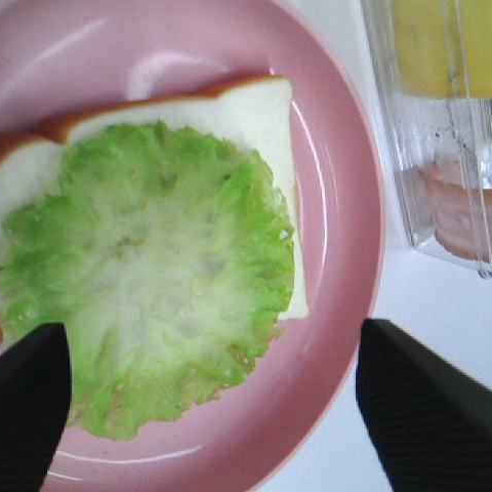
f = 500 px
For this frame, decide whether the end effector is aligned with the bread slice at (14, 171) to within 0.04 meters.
no
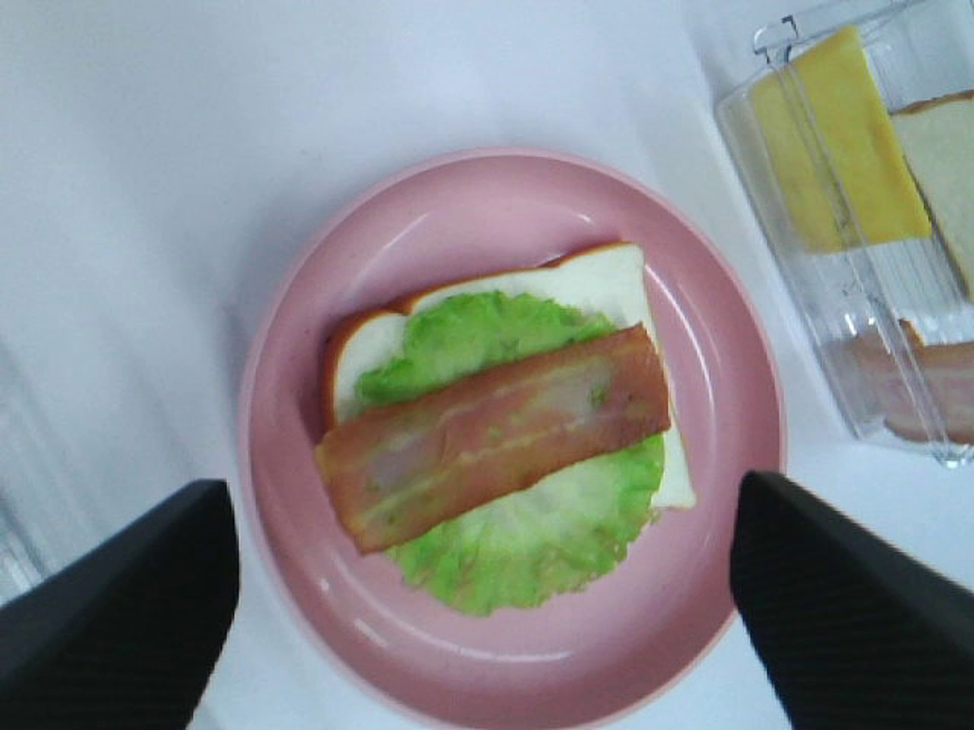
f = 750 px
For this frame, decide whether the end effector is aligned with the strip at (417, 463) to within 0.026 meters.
no
